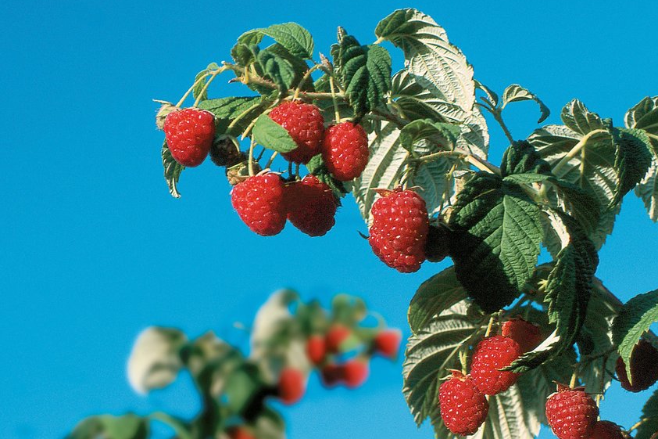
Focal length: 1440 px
[request] The spot at <269, 347> or the raspberry located at <399, 229>: which one is farther away from the camera?
[reply] The raspberry located at <399, 229>.
[request] The spot at <190, 137> or the spot at <419, 360>: which one is farther away from the camera?
[reply] The spot at <419, 360>.
[request] What's the distance between the raspberry located at <399, 229> and the spot at <513, 268>?
[reply] Approximately 1.4 in.
